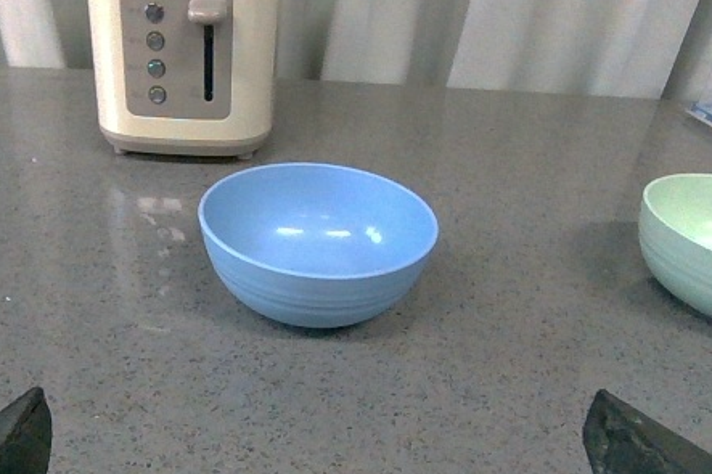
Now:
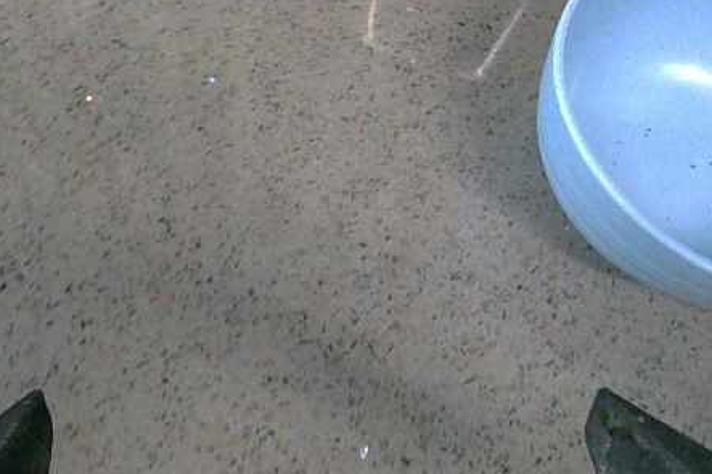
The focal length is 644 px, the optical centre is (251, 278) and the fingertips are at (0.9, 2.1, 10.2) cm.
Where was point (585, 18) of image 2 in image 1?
[215, 212]
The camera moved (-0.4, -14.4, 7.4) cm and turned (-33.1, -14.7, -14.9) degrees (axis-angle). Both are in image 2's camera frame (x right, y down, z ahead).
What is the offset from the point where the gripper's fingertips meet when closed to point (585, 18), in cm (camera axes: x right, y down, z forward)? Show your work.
In image 1: (215, 212)
Lens distortion: small
Without the rotation = (215, 212) rotated by (33.1, 14.7, 14.9) degrees = (484, -233)
Disparity in y = -233 - 18 = -251 px
Pixels from centre = -233 - 278 = -511 px
Depth = (focal length * move down - pixels from centre * move ahead) / disparity = (644 * (-14.4) - (-511) * 7.4) / (-251) = (-9273.6 - (-3781.4)) / (-251) = -5492.2 / (-251) = 21.9 cm
Right of the camera ~ 11.5 cm
Down from the camera ~ -8.9 cm
From the fingertips = (right, down, depth) - fingertips = (11.5, -8.9, 21.9) - (0.9, 2.1, 10.2) = (10.6, -11.0, 11.7) cm
Is that point where the fingertips would close? no
